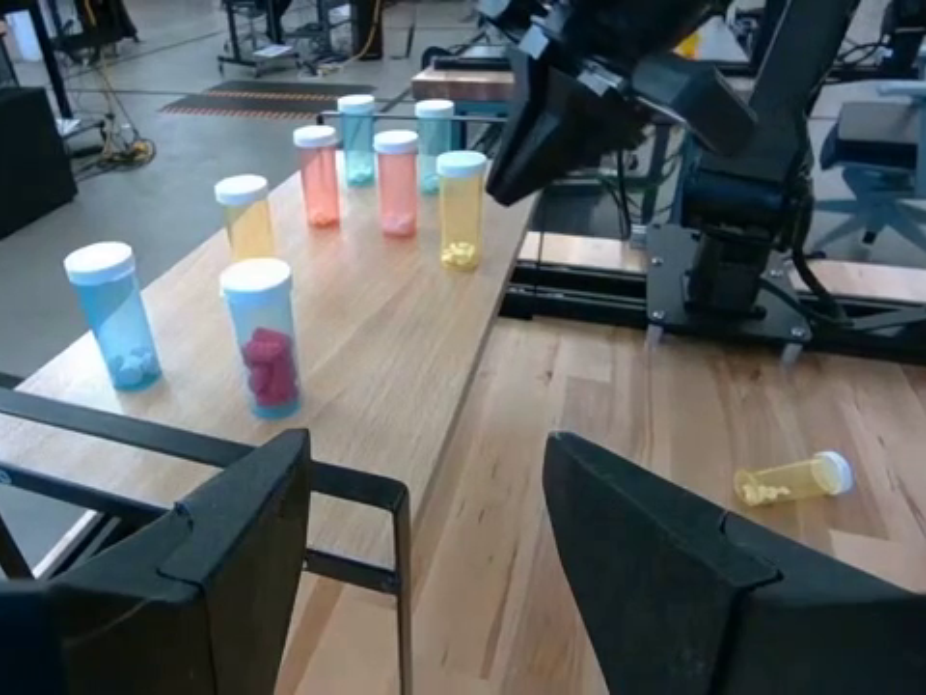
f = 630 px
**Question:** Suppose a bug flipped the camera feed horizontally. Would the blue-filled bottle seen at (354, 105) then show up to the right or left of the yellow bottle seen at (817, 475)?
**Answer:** right

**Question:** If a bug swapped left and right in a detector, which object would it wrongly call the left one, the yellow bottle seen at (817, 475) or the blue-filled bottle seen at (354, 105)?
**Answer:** the yellow bottle

